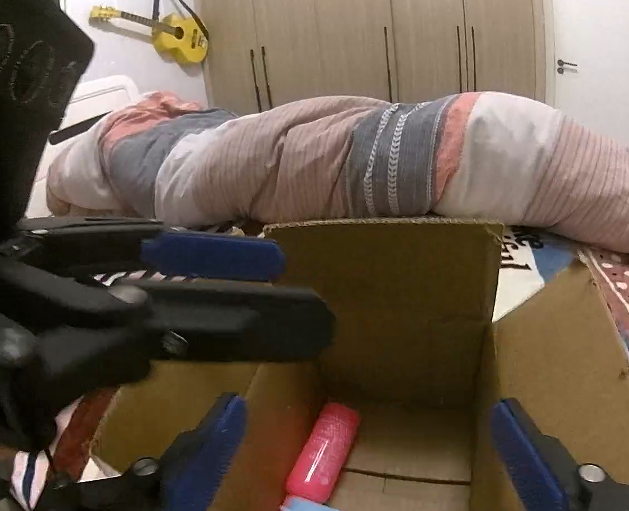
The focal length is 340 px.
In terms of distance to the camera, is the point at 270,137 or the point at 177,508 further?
the point at 270,137

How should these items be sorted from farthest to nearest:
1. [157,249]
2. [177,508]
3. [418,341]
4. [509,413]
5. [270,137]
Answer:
1. [270,137]
2. [418,341]
3. [157,249]
4. [509,413]
5. [177,508]

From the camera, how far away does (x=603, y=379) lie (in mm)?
90

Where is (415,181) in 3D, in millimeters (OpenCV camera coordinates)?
(154, -119, 515)

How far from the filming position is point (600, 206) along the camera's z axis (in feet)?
1.251

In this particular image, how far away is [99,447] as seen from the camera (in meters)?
0.097

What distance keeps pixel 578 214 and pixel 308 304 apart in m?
0.524

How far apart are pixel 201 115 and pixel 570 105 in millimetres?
2479

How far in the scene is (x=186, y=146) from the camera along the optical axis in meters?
0.710

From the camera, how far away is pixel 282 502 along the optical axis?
19.3cm

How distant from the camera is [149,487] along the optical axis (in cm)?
6.1

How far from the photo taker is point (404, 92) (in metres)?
1.837

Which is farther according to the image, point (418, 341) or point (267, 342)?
point (418, 341)

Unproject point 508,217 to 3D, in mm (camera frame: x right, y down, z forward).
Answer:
(312, -72, 497)

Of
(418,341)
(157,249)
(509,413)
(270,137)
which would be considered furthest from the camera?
(270,137)

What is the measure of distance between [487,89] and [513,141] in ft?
5.326

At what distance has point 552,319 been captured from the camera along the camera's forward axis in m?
0.136

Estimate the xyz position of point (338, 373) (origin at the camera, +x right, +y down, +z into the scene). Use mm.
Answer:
(18, 92, 260)

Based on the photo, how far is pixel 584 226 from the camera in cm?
41.6

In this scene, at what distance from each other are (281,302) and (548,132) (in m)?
0.527

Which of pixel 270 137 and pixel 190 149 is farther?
pixel 190 149

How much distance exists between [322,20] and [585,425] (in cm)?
224.5

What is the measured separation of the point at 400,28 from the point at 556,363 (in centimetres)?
208.6
